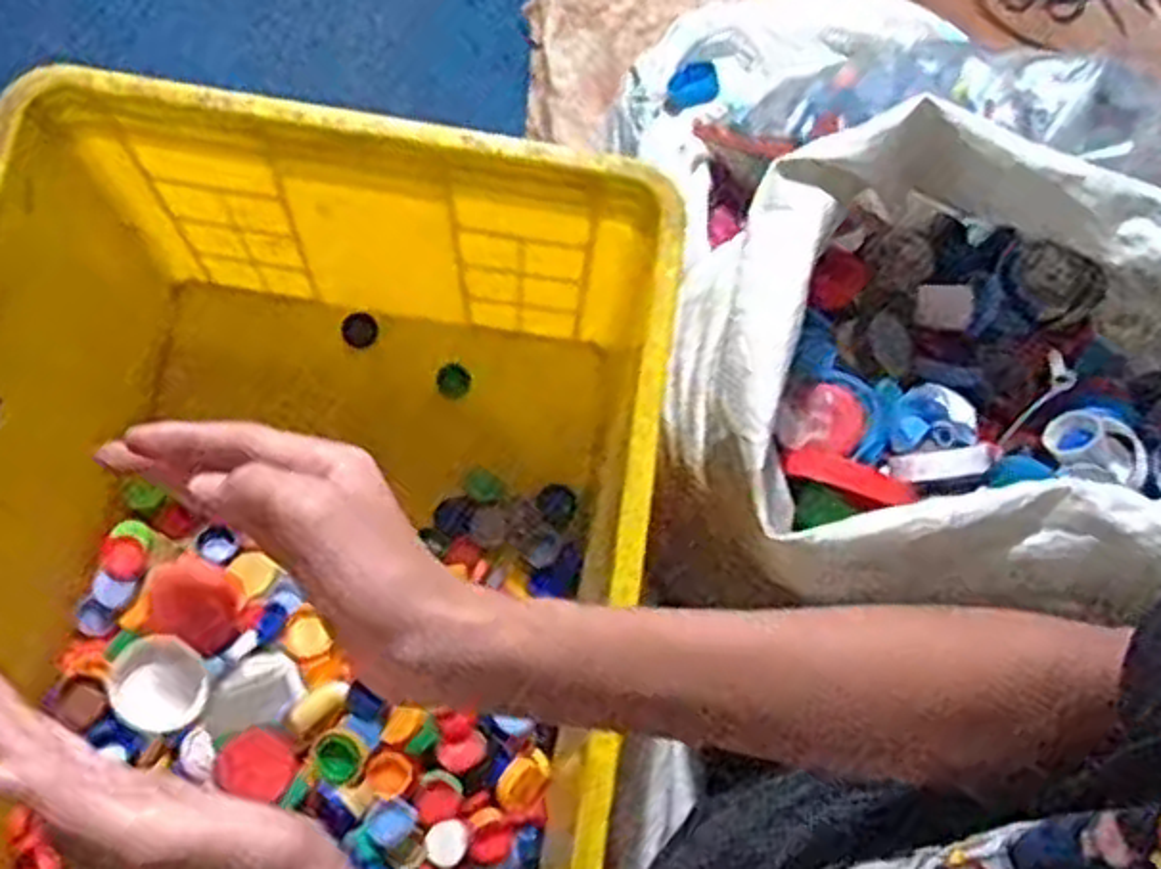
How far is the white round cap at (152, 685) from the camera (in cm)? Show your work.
Edge pixels: (106, 685), (211, 685)
Physical size ≈ 4.7 cm
Size in pixels = 211 - 106 = 105 px
Focal length ≈ 1140 px
Distance from the camera = focal length × physical size / size in pixels = 1140 × 4.7 / 105 = 51.0 cm
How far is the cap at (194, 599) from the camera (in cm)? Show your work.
Edge pixels: (197, 556), (198, 652)
Physical size ≈ 4.6 cm
Size in pixels = √((198 - 197)² + (652 - 556)²) = 96 px
Distance from the camera = focal length × physical size / size in pixels = 1140 × 4.6 / 96 = 54.6 cm
